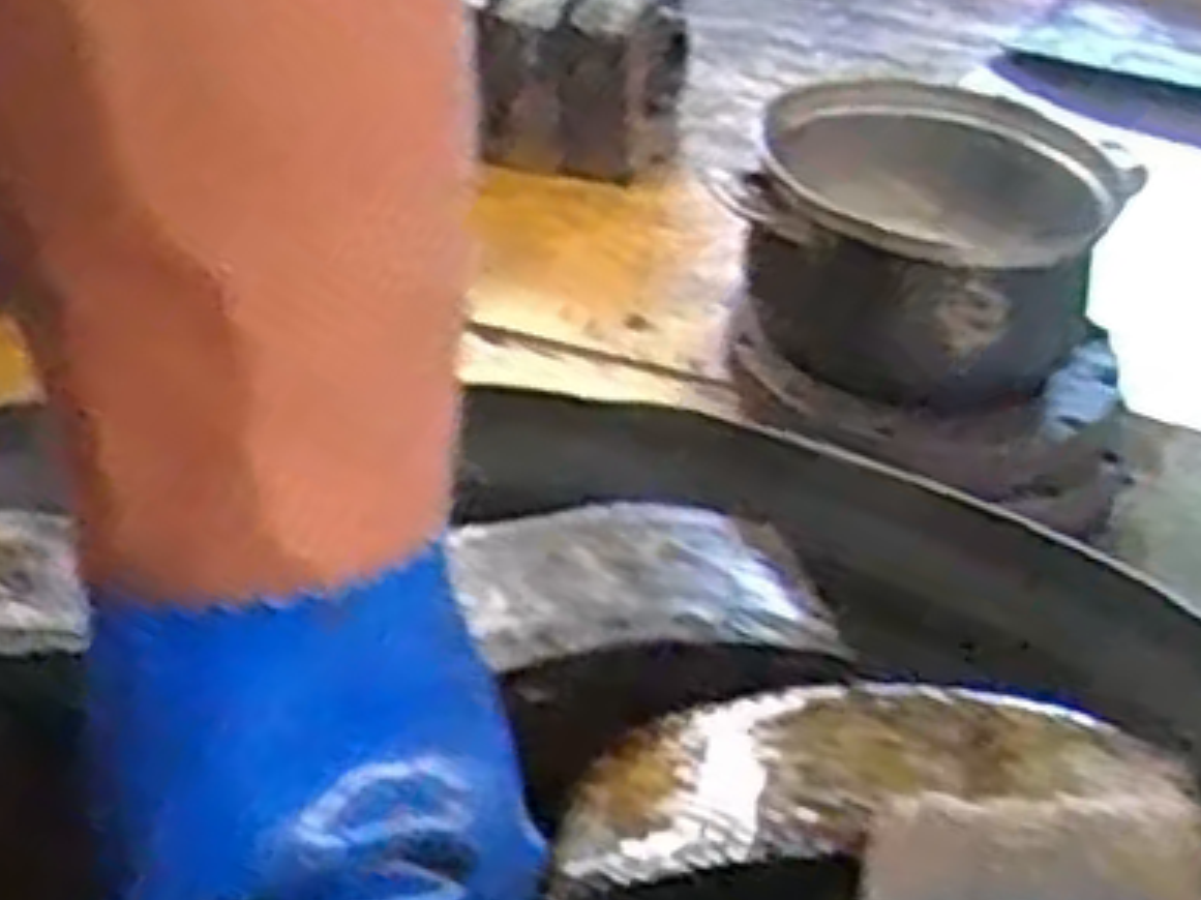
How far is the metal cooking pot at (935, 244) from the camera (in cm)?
113.1
